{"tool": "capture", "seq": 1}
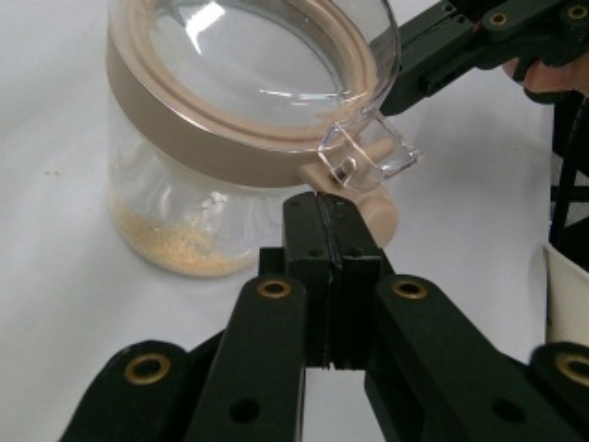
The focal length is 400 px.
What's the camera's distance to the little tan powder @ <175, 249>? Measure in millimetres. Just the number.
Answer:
165
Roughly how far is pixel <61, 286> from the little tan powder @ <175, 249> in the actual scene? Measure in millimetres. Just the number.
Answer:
45
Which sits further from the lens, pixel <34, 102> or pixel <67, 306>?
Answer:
pixel <34, 102>
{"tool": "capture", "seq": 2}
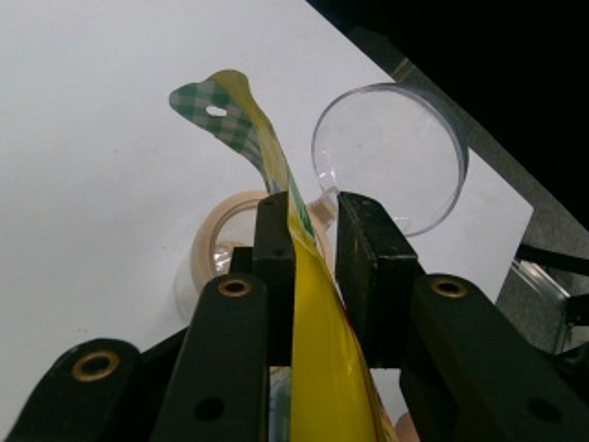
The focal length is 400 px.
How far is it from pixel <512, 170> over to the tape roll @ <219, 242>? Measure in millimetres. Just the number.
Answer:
1545
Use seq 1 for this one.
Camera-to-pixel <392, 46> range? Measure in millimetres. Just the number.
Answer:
131
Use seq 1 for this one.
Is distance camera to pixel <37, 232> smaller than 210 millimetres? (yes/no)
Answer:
Yes.
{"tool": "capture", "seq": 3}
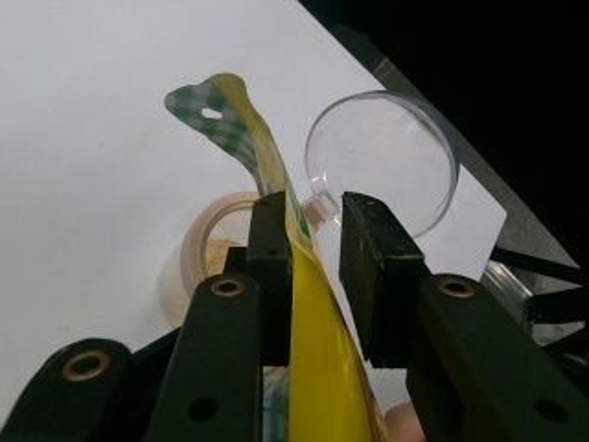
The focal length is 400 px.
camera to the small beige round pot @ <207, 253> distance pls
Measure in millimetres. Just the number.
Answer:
219
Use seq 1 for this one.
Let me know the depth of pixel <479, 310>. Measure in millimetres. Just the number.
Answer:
225
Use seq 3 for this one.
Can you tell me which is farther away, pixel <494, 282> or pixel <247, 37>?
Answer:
pixel <494, 282>
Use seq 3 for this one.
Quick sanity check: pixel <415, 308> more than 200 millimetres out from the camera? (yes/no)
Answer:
No.
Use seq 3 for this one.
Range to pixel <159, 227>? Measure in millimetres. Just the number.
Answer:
291
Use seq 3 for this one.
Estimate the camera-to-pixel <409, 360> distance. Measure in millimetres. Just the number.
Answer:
80
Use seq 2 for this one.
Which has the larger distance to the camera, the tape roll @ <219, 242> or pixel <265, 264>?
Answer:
tape roll @ <219, 242>
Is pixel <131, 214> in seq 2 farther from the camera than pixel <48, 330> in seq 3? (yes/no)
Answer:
Yes.
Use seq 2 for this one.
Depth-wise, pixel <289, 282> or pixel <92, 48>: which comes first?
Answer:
pixel <289, 282>
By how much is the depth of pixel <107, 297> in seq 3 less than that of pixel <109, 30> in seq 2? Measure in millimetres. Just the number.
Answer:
77
